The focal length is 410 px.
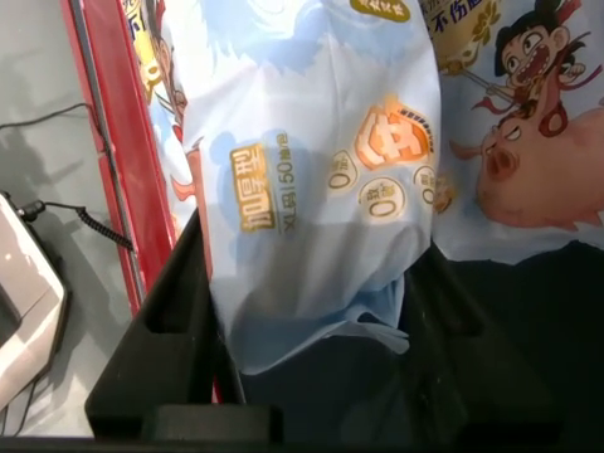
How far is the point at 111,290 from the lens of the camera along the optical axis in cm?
105.5

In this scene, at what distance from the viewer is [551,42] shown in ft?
0.50

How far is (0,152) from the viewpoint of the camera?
965 mm

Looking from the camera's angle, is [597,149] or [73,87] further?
[73,87]

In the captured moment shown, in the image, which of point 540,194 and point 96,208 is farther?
point 96,208

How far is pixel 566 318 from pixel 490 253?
0.08 metres

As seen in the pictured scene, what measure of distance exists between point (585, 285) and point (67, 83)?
1.20 m

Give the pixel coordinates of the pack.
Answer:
[318, 189]

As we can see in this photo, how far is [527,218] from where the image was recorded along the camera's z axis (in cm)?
16.9

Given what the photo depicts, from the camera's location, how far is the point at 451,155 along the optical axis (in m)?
0.20

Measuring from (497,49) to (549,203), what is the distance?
0.07 metres

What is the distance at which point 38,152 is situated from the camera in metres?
0.99

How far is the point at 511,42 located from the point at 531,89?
0.83 inches

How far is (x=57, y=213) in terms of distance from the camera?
102.3 centimetres

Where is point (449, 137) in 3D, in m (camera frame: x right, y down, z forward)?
(0.069, -0.042, 0.198)

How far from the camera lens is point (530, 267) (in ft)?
0.82

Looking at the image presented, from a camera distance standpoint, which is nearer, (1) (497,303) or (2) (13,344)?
(1) (497,303)

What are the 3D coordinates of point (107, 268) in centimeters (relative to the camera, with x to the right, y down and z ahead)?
(-52.2, 11.4, 105.9)
